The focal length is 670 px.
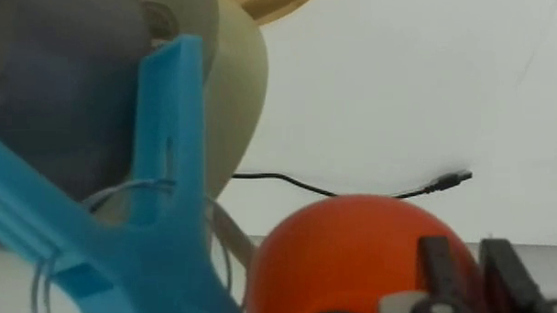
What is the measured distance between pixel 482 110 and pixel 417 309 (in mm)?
430

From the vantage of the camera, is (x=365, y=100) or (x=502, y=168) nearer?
(x=365, y=100)

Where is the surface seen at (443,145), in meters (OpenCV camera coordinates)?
(0.139, -0.010, 0.555)

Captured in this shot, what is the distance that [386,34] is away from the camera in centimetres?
47.1

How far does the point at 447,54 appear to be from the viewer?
1.596 ft

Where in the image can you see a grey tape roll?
[60, 77]

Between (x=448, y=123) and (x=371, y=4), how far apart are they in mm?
134

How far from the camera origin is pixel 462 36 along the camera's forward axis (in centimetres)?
47.5

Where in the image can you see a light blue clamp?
[147,258]

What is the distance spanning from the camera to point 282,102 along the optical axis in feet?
1.683

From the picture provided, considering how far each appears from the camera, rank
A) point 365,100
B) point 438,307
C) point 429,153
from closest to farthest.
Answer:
point 438,307 < point 365,100 < point 429,153

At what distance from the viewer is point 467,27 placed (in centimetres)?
46.9

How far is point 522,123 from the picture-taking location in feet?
1.768

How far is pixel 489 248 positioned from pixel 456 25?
0.339m

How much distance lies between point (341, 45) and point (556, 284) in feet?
1.250

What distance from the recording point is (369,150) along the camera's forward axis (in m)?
0.557

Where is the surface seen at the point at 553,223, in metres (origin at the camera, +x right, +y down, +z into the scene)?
(0.272, 0.066, 0.642)

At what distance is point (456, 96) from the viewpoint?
517mm

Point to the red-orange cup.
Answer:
(335,258)

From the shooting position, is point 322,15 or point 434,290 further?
point 322,15
